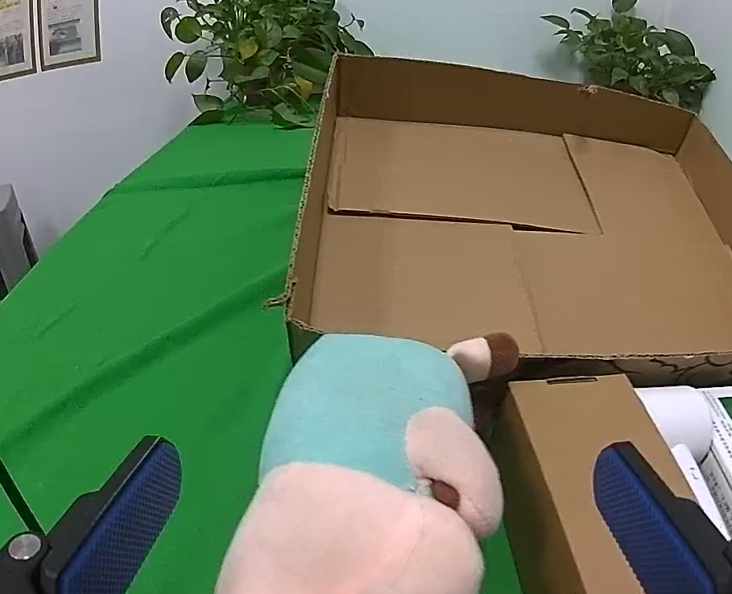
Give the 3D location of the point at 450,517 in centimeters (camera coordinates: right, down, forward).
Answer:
(2.8, 7.4, 15.3)

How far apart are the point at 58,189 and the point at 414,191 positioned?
54.34 inches

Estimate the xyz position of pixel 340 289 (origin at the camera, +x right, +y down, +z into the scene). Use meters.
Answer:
(-0.018, -0.005, 0.348)

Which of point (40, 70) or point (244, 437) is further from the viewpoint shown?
point (40, 70)

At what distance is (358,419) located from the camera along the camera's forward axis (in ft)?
0.58

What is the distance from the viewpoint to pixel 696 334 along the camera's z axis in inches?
14.16

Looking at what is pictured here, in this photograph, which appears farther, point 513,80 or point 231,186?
point 231,186

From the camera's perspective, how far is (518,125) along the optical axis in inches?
19.98

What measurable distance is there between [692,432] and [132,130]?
143.7 cm

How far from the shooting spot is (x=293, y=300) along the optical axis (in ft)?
0.88

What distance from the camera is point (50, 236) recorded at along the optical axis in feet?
4.64

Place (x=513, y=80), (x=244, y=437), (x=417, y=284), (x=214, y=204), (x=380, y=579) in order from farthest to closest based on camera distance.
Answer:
(x=214, y=204)
(x=513, y=80)
(x=417, y=284)
(x=244, y=437)
(x=380, y=579)

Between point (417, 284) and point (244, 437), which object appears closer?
point (244, 437)

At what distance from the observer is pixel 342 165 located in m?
0.45

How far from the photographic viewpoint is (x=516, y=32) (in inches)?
44.70

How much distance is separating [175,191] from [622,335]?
534 mm

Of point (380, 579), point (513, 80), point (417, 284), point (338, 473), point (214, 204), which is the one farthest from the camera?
point (214, 204)

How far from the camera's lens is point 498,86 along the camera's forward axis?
476 mm

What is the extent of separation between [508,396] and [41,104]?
1.53m

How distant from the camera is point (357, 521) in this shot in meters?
0.14

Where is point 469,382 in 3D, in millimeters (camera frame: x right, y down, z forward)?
(51, 43, 239)

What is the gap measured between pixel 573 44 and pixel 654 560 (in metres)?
1.38

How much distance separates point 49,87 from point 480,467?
1.54 m
